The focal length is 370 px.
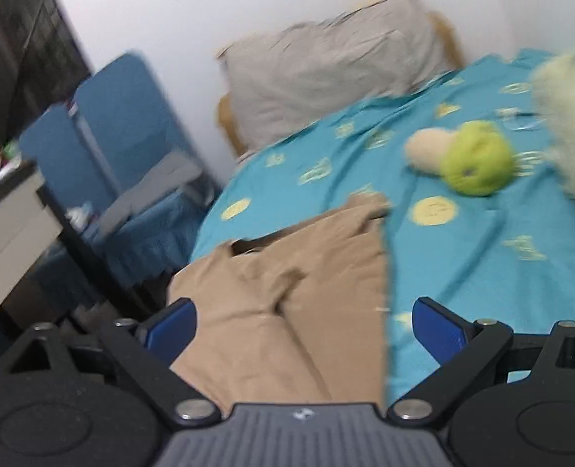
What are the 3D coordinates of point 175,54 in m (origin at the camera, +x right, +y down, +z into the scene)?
(-0.438, -0.684, 1.270)

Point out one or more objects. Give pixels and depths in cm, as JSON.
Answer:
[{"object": "tan garment", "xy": [299, 283], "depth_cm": 50.6}]

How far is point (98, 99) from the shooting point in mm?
1333

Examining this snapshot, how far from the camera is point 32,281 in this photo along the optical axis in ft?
4.180

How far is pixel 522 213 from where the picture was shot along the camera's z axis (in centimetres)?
45.5

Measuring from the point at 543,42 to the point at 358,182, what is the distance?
0.900 metres

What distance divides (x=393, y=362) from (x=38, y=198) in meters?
0.869

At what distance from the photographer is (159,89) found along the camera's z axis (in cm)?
134.5

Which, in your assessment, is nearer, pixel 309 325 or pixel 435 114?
pixel 309 325

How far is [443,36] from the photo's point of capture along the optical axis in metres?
1.025

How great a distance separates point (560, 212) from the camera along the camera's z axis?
41.4cm

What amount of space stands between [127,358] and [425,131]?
653 millimetres

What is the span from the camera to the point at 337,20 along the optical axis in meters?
1.066

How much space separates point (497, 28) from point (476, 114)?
69.9cm

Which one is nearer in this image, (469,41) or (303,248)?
(303,248)

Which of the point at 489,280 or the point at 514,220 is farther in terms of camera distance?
the point at 514,220

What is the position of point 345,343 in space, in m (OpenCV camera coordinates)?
(0.062, 0.119, 0.386)

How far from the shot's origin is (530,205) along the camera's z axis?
0.456 meters
